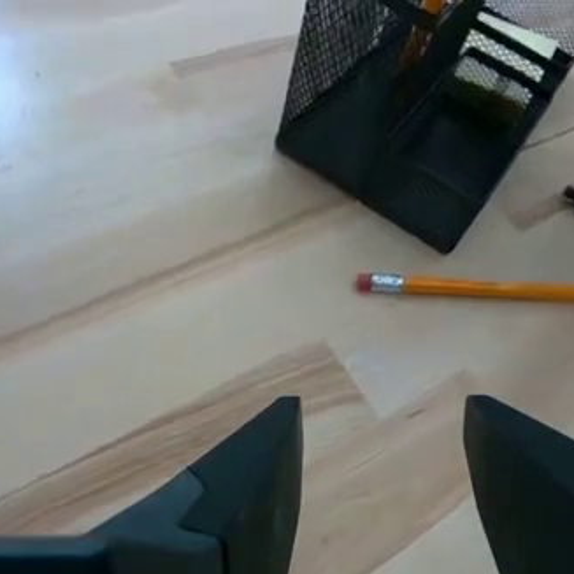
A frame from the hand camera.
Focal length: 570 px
1. How far away from the viewer does the black organizer near (x=360, y=113) sit (centimeters)?
25.3 cm.
2. Does the pencil near (x=381, y=281) lie closer than 29 cm to the tips of the claw?
Yep.
3. Given the wrist camera frame, should the end effector be moved up or down to point directly at the black organizer near (x=360, y=113)?
Up.
